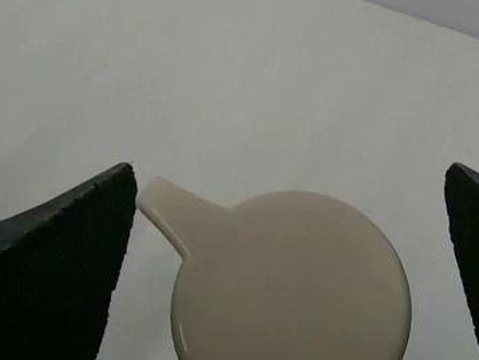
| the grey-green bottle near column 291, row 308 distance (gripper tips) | 5.1 cm |
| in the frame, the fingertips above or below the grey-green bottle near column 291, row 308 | above |
